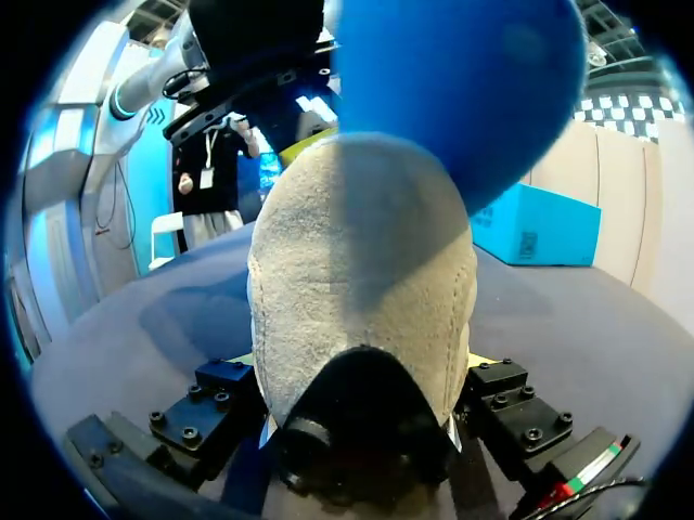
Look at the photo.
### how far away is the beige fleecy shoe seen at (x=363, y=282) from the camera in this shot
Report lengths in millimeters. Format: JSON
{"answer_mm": 59}

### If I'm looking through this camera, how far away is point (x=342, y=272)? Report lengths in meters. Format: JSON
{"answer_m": 0.059}

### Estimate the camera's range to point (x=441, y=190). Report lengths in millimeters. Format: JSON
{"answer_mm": 63}

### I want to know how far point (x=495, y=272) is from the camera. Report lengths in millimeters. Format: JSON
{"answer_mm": 306}

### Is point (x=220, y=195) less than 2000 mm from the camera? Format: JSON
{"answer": true}

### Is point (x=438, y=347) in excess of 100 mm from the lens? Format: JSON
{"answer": false}

